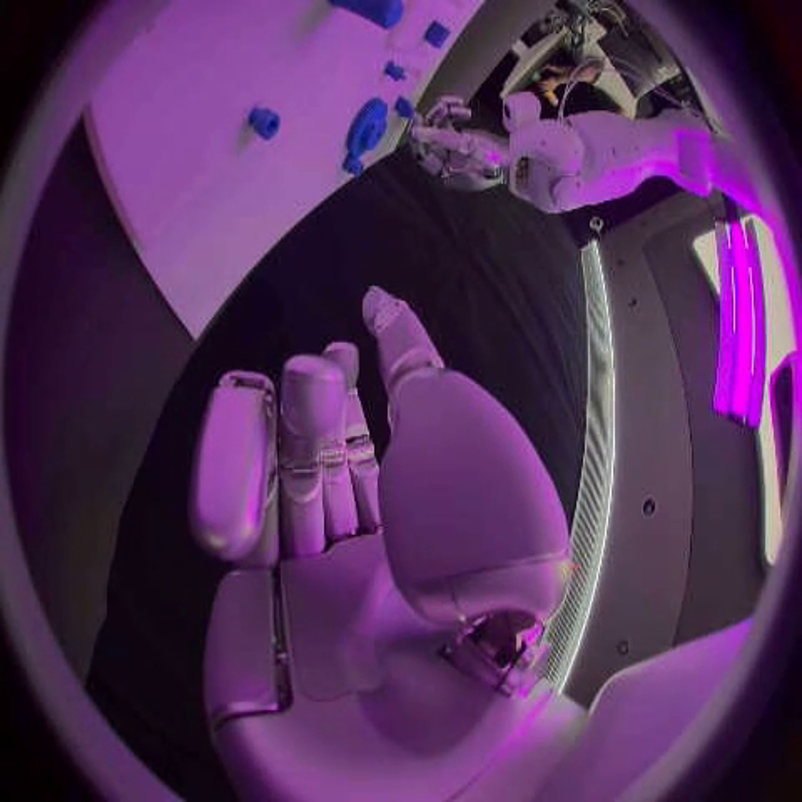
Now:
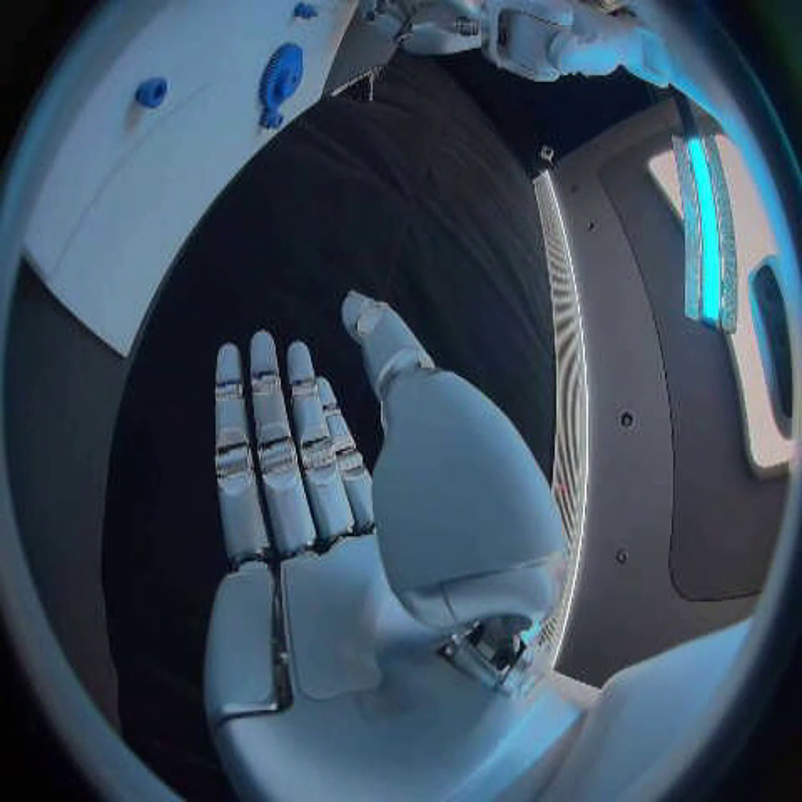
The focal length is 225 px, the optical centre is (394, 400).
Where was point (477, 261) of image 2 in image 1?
[519, 324]
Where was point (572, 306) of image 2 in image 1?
[607, 383]
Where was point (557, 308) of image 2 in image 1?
[592, 382]
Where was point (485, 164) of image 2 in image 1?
[536, 229]
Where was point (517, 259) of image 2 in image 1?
[558, 328]
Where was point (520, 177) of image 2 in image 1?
[569, 246]
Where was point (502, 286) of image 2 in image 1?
[540, 353]
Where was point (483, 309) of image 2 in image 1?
[520, 373]
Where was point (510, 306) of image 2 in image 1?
[546, 374]
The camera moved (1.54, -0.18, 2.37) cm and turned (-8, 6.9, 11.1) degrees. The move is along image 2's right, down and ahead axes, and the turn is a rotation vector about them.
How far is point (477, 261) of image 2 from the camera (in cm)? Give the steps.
Match in image 1: (519, 324)
Lens distortion: too large to triangulate
Estimated depth ≈ 97.0 cm
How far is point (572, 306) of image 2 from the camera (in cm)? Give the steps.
Match in image 1: (607, 383)
Lens distortion: too large to triangulate
Estimated depth ≈ 144.2 cm
